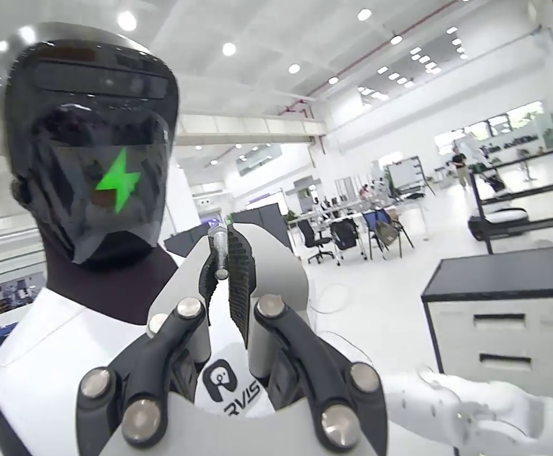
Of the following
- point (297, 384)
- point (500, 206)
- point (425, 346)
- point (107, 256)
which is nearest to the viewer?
point (297, 384)

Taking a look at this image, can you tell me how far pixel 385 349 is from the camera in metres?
2.059

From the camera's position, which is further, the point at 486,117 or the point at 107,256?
the point at 486,117

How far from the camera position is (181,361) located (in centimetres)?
7.4

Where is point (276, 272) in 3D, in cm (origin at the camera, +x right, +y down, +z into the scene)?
(-0.2, 1.7, 10.1)

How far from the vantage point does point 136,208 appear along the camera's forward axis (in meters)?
0.257

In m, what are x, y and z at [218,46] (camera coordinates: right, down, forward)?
(-1.058, -3.192, 4.660)

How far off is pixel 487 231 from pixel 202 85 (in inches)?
211.12

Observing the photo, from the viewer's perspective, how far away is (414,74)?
675.5 cm

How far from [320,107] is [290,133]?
1363 millimetres

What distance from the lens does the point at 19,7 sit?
8.931 ft

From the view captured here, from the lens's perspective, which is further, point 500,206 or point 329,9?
point 329,9

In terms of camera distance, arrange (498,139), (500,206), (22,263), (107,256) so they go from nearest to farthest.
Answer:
(107,256) < (500,206) < (22,263) < (498,139)

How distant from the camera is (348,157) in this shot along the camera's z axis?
299.05 inches

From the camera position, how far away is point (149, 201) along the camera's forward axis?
0.268 m

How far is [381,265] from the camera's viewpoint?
153.66 inches

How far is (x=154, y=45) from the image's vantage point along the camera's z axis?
413.4cm

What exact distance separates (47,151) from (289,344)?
0.237 meters

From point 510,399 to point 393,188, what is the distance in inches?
242.81

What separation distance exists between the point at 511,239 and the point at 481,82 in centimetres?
485.0

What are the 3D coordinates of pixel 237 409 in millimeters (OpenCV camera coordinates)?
(-36, 160, 219)

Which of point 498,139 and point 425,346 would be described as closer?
point 425,346

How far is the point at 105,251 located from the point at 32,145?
4.50 inches
